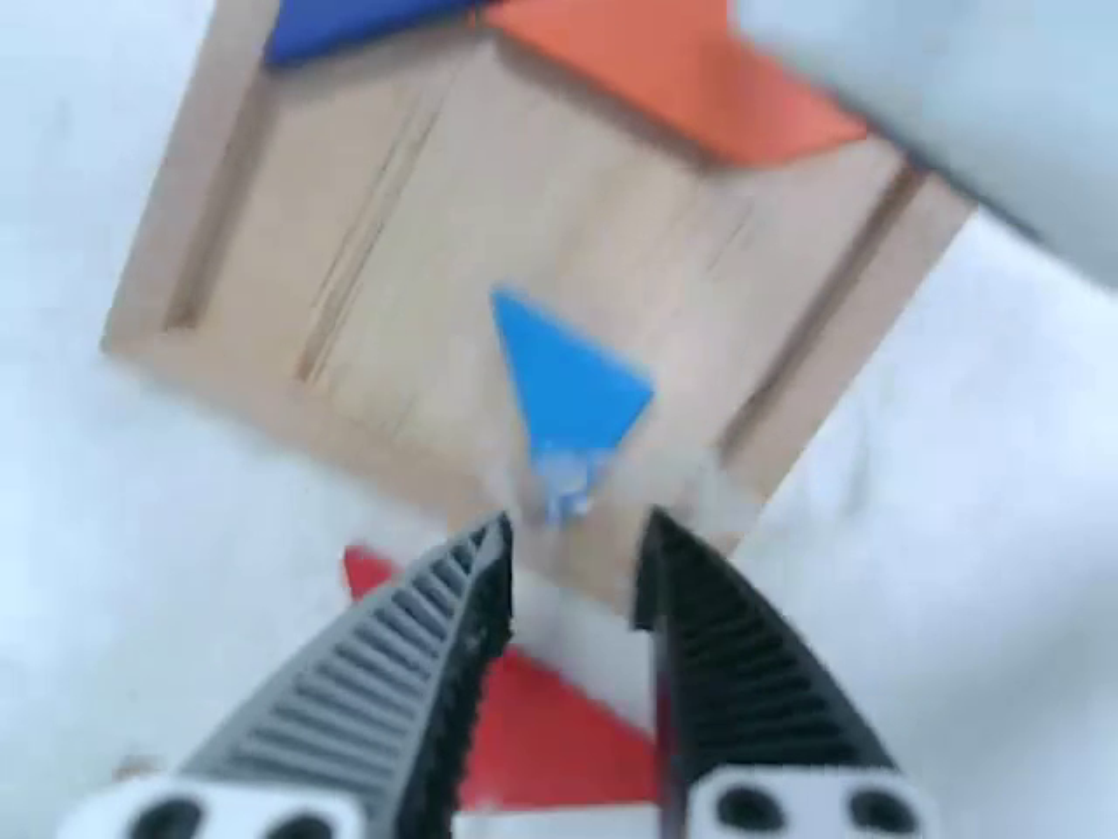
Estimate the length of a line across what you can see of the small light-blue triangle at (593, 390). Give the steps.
Physical size ≈ 2.5 cm
Opposite edges: (517, 409), (644, 378)
Size in pixels = √((644 − 517)² + (409 − 378)²) = 131 px
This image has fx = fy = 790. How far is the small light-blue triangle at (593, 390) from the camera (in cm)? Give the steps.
Depth = focal length × physical size ÷ size in pixels = 790 × 2.5 ÷ 131 = 15.1 cm
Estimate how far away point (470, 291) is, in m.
0.146
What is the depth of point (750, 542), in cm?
16.0
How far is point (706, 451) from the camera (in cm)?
15.2
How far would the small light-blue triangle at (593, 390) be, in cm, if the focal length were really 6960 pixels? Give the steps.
Depth = focal length × physical size ÷ size in pixels = 6960 × 2.5 ÷ 131 = 132.8 cm
